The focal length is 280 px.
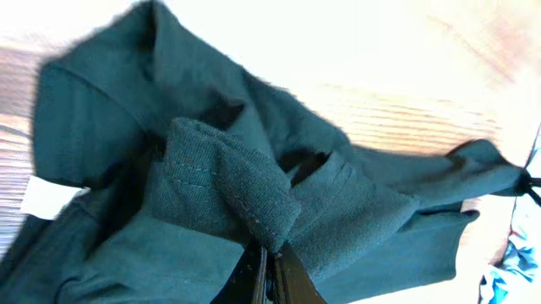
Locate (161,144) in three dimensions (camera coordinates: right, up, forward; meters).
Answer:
(-0.084, 0.006, 0.211)

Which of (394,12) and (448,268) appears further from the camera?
(448,268)

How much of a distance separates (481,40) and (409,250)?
0.35m

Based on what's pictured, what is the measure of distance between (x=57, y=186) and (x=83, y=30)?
0.11 metres

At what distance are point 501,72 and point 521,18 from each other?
10.3cm

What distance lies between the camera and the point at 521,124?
0.56 m

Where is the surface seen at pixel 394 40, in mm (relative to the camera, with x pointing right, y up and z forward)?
(151, 139, 335)

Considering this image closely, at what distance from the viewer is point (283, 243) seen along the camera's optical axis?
8.5 centimetres

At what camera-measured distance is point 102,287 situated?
0.21 metres

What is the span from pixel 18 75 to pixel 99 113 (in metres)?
0.05

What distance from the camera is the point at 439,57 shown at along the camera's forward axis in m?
0.39

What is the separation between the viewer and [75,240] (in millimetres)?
187

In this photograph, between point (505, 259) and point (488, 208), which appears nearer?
point (488, 208)

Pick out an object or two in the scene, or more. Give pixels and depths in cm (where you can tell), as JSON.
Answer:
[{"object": "pinched fabric", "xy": [228, 190]}, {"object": "small white label", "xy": [46, 198], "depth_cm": 18.7}]

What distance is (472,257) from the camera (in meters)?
0.55

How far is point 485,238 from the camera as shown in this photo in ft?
1.86

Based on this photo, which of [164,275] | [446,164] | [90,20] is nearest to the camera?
[90,20]

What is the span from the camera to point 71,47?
0.593ft
